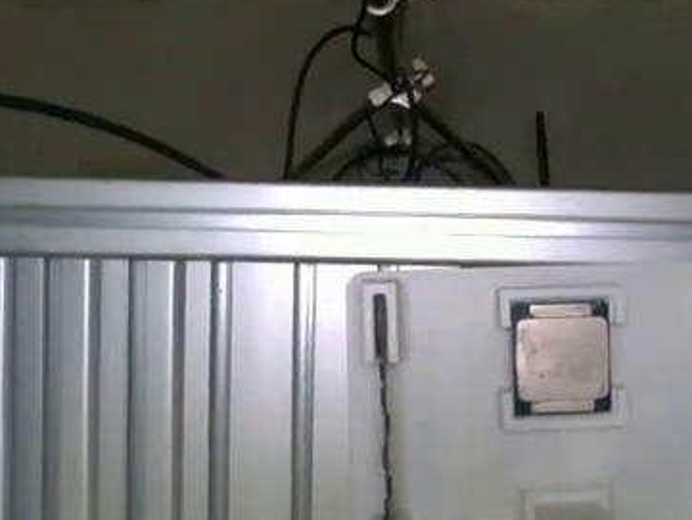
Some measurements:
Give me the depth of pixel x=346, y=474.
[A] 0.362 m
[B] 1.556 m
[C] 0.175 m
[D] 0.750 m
[A]
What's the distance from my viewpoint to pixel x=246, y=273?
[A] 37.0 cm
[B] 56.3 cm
[A]
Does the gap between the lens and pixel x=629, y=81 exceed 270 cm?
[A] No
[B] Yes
[A]
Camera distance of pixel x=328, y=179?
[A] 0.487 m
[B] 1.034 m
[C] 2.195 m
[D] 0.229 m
[B]
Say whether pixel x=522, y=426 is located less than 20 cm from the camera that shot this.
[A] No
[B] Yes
[A]
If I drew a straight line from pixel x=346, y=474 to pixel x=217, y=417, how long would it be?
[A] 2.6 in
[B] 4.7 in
[A]
